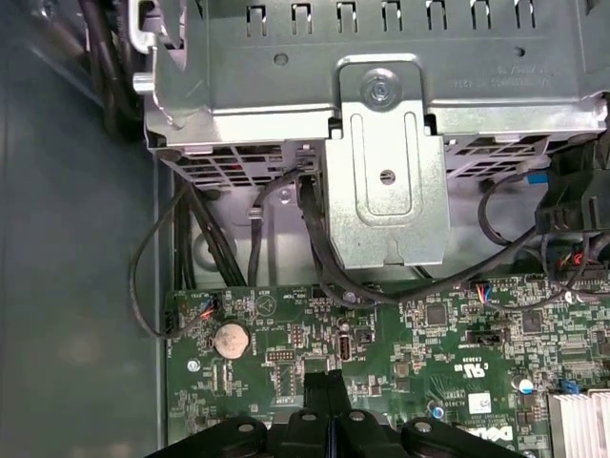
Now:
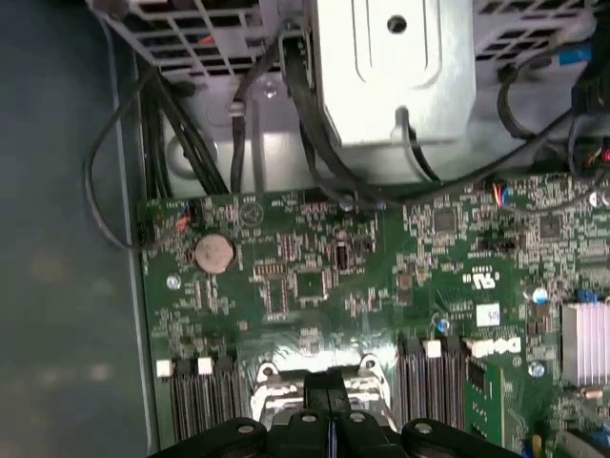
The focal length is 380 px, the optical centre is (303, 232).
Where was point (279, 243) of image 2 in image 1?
[289, 332]
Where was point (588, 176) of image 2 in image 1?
[561, 278]
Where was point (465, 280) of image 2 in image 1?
[457, 369]
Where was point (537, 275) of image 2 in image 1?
[523, 366]
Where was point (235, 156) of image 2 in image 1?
[253, 253]
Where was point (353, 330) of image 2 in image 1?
hidden
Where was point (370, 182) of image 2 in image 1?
[370, 280]
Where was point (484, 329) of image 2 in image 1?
[477, 417]
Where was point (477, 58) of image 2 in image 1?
[460, 176]
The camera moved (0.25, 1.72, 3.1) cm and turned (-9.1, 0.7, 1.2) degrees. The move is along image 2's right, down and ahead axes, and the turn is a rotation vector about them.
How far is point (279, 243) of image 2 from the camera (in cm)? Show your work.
In image 1: (289, 332)
Lens distortion: small
Corrected for the turn = (289, 332) rotated by (9.1, -0.7, -1.2) degrees = (286, 270)
Shift in y = 270 − 243 = 27 px
Pixels from centre = 270 − 232 = 38 px
Depth = (focal length × move down − pixels from centre × move ahead) ÷ shift = (380 × 1.72 − 38 × 3.1) ÷ 27 = (653.6 − 117.8) ÷ 27 = 535.8 ÷ 27 = 19.8 cm
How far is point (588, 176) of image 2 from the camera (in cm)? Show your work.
In image 1: (561, 278)
Lens distortion: small
Corrected for the turn = (561, 278) rotated by (9.1, -0.7, -1.2) degrees = (553, 212)
Shift in y = 212 − 176 = 36 px
Pixels from centre = 212 − 232 = -20 px
Depth = (focal length × move down − pixels from centre × move ahead) ÷ shift = (380 × 1.72 − (-20) × 3.1) ÷ 36 = (653.6 − (-62)) ÷ 36 = 715.6 ÷ 36 = 19.9 cm
